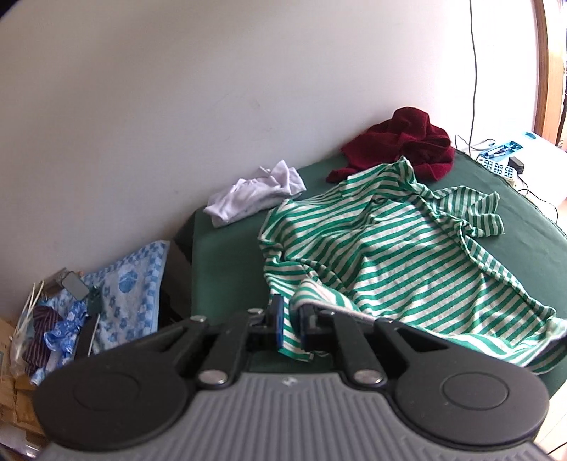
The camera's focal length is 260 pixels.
> After flipping this image so left swaps with right, is the green-and-white striped garment at pixel 379,245 on the left or right?
left
> Would a gripper entering from the left border of the photo reach the power strip sooner than one entering from the right border?
no
